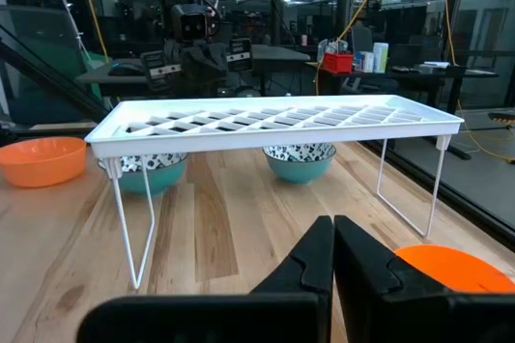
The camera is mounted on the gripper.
Query: Give me the side offset to the white lattice-patterned tray at (148, 127), measured from the fingertips. Measure in cm. Answer in a sentence.
Result: I'd say 16.4 centimeters left.
Query: Would the gripper still be short of the white lattice-patterned tray at (148, 127) after advancing 42 centimeters in the direction it points? (Y/N)
Result: N.
Query: Am I, at my fingertips, closer than 65 centimeters to the patterned mini bowl at (298, 162)? (Y/N)
Result: Y.
